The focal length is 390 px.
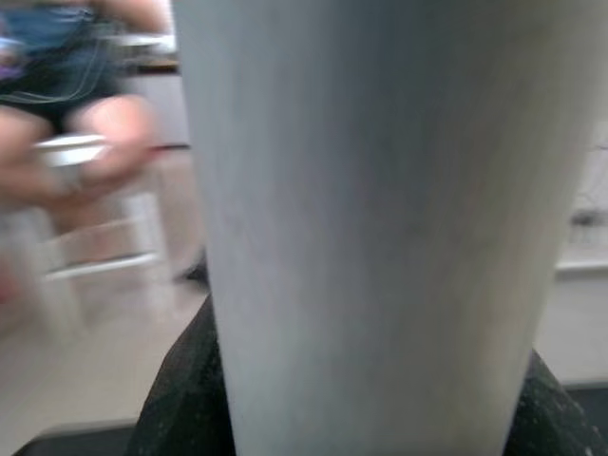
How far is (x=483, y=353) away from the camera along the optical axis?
0.191ft

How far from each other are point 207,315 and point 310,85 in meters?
0.05

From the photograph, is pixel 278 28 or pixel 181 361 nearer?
pixel 278 28

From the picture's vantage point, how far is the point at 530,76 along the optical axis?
43 millimetres

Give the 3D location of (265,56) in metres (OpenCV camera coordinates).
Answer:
(-0.004, -0.019, 0.043)

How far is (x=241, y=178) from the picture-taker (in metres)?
0.05

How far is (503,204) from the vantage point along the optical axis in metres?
0.05

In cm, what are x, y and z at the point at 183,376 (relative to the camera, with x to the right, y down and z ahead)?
(-2.0, 2.5, 6.2)

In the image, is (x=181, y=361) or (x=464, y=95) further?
(x=181, y=361)

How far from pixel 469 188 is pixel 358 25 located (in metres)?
0.02

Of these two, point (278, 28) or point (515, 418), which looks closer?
point (278, 28)

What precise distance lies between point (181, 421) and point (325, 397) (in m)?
0.02

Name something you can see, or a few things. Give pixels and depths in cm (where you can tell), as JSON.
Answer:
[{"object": "leg", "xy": [380, 229], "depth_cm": 4.8}, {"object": "blurred seated person", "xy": [75, 114]}]

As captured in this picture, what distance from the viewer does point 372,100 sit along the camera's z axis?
0.139 feet

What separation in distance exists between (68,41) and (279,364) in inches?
43.63

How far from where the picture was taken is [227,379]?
62 millimetres

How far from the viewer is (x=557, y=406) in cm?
6.2

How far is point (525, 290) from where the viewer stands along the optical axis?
0.06 meters
